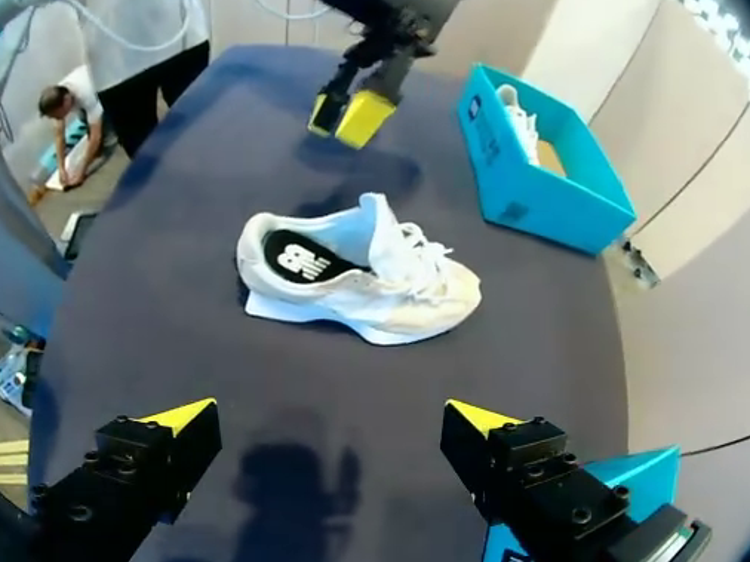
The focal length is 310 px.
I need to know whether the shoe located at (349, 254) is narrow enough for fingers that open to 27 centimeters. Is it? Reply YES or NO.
YES
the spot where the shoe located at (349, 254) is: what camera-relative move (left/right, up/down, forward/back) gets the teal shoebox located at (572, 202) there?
left: 36.7 centimeters / down: 10.1 centimeters / back: 2.2 centimeters
